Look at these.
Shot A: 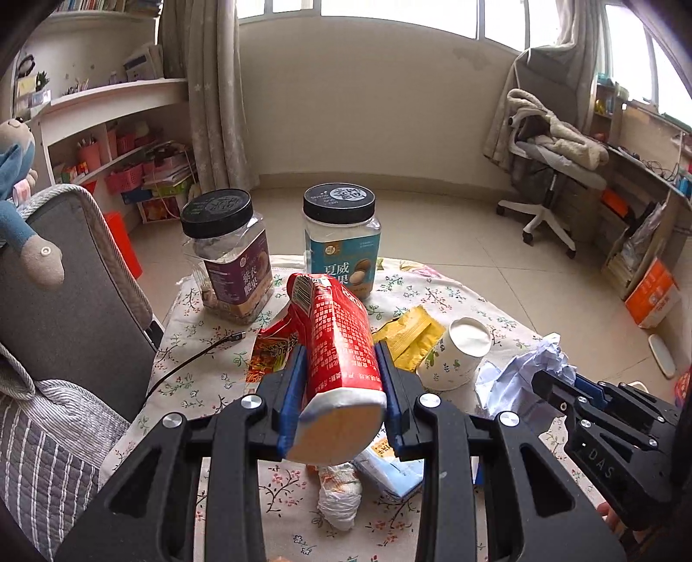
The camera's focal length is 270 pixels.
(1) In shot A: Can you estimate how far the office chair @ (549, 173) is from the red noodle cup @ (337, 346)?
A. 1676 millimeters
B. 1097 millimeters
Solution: A
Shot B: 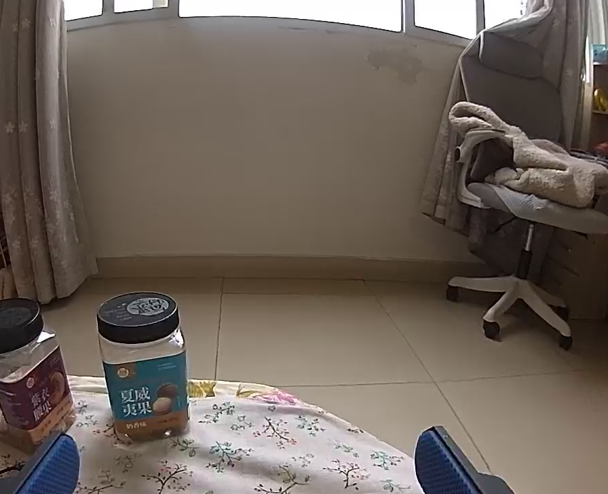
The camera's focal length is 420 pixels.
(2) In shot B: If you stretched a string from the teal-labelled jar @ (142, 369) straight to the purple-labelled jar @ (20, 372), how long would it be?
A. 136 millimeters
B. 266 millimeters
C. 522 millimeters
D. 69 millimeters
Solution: A
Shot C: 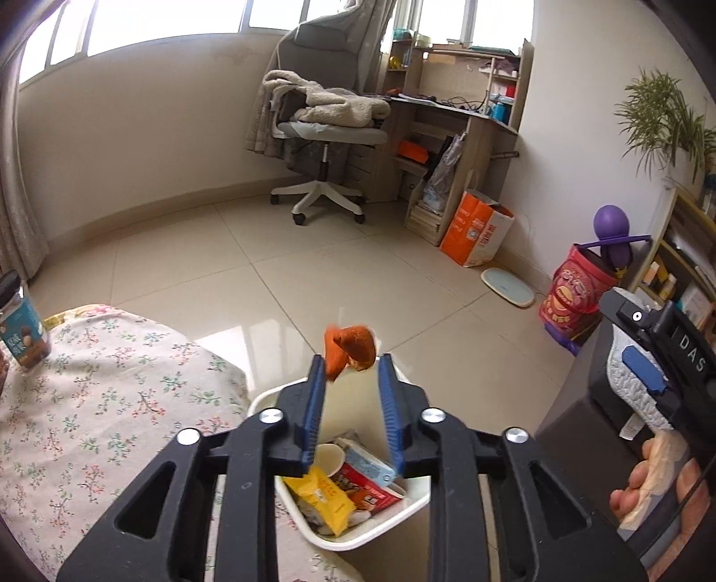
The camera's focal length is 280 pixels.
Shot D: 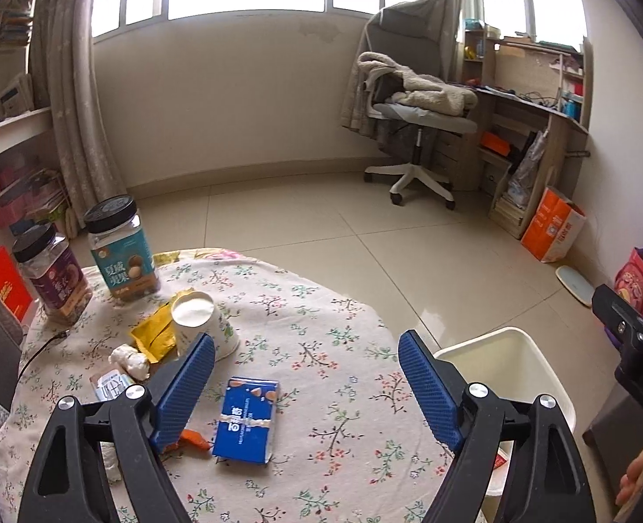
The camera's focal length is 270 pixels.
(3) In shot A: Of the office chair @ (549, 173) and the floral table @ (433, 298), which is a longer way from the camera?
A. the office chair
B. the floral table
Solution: A
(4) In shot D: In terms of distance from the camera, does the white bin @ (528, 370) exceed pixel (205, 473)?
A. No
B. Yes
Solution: B
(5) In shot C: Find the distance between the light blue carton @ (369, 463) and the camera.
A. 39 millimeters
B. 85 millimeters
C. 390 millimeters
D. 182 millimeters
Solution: C
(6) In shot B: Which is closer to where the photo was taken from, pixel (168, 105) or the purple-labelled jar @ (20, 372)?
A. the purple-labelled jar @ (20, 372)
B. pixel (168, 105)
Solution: A
